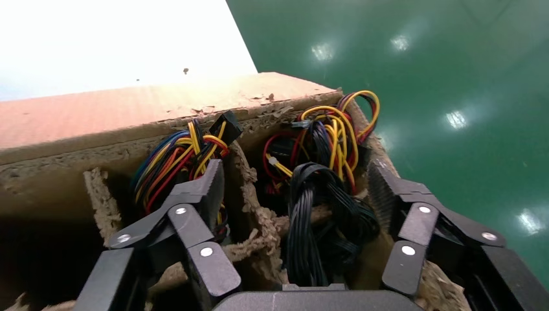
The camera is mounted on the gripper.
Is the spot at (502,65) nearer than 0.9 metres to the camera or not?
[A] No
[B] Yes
[A]

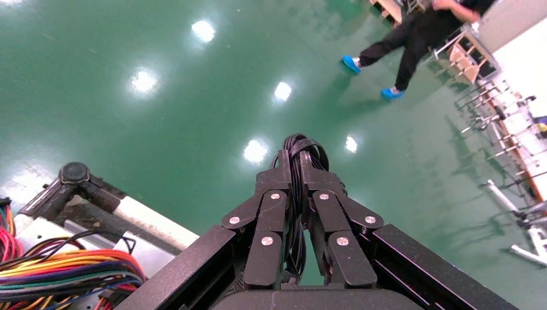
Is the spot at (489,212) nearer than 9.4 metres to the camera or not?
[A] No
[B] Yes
[B]

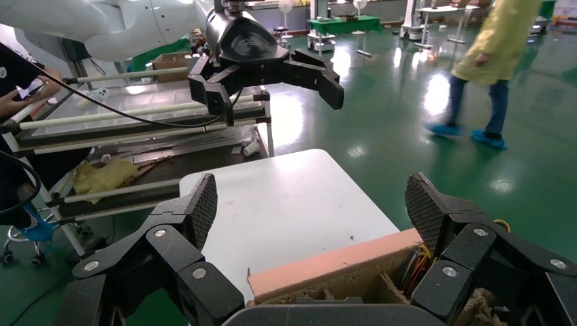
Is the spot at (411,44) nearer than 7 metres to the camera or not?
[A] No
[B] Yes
[B]

